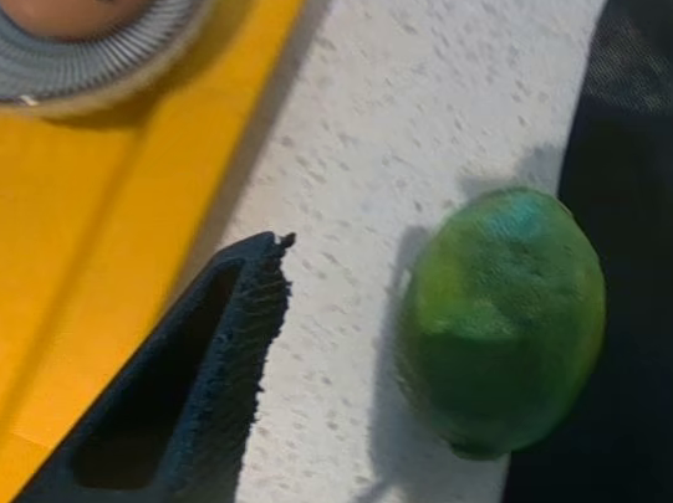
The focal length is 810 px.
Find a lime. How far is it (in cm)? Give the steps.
Location: (503, 319)
Endpoints: (415, 407), (587, 236)
Size in the image = √((587 - 415)² + (407 - 236)²) = 243 px
Physical size ≈ 6.8 cm
Distance from the camera = focal length × physical size / size in the image = 810 × 6.8 / 243 = 22.7 cm
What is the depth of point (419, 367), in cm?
22.6
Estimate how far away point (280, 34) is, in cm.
25.2
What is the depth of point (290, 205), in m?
0.264
